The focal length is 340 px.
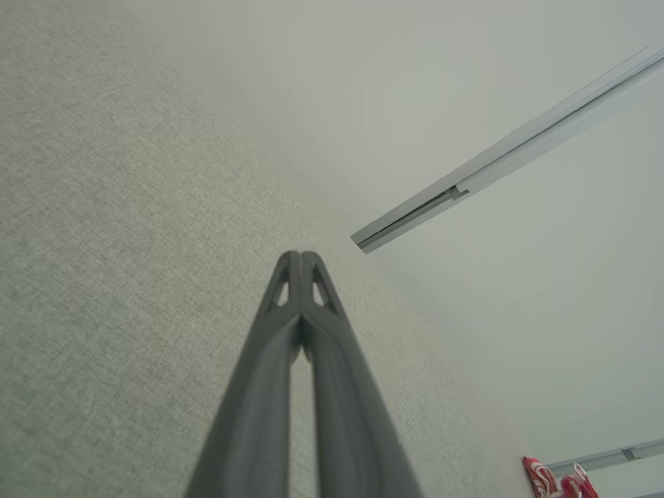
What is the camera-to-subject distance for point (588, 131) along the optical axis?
0.63 metres

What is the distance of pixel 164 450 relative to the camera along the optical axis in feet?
0.48

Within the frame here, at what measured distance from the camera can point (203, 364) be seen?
0.18 meters

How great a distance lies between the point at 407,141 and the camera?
0.67m

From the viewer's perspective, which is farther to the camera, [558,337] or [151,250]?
[558,337]

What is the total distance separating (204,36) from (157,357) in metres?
0.65

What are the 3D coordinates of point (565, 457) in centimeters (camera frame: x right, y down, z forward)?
(79.3, 70.9, 119.1)

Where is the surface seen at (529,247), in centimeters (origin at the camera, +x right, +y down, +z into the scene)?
(43.4, -0.3, 77.2)

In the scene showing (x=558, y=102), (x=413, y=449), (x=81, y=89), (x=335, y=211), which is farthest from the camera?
(x=335, y=211)

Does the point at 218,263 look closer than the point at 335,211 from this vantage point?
Yes

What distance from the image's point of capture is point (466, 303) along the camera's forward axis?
87.9cm

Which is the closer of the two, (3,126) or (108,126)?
(3,126)

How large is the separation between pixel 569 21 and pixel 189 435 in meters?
0.74

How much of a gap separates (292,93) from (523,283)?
673 mm

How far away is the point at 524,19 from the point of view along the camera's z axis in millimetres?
544

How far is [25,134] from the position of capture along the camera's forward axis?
0.16 m

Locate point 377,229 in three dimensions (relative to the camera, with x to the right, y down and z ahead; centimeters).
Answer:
(10.6, -4.5, 79.3)

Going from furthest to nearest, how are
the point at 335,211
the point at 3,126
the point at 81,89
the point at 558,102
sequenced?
the point at 335,211 → the point at 558,102 → the point at 81,89 → the point at 3,126

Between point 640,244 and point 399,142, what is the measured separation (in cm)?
55.9

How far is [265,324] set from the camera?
2.98 inches

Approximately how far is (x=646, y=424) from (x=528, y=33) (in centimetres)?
119.1

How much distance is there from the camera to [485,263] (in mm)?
808

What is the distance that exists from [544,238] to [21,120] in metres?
0.86
